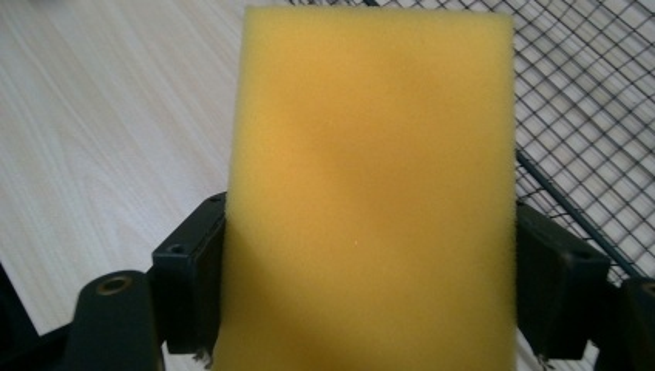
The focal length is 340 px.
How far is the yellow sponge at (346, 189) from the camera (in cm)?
7.8
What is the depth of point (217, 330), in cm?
7.5
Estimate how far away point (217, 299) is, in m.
0.07
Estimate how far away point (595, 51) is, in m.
0.23
